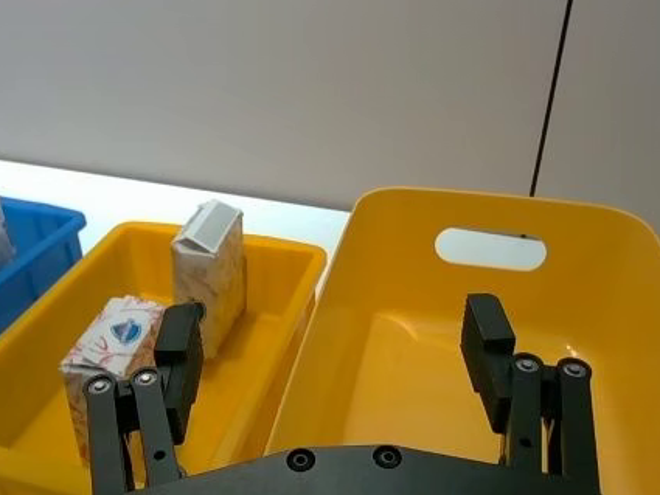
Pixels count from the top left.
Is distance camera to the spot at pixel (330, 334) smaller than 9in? No
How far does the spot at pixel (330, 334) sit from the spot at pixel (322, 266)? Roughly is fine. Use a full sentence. Between the spot at pixel (322, 266) and the spot at pixel (330, 334), the distance is 3in.
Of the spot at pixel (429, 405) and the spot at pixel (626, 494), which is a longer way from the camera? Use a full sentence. When the spot at pixel (429, 405) and the spot at pixel (626, 494) are compared by camera distance, the farther is the spot at pixel (429, 405).
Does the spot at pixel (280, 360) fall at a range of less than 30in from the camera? Yes
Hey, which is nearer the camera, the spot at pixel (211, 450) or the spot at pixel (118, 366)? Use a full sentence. Of the spot at pixel (118, 366) and the spot at pixel (211, 450), the one nearer the lens is the spot at pixel (118, 366).
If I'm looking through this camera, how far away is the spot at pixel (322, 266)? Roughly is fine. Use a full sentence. The distance from the camera to the spot at pixel (322, 266) is 18in.
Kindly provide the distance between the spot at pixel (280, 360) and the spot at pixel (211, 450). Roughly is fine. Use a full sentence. The direct distance between the spot at pixel (280, 360) and the spot at pixel (211, 450) works out to 3in.
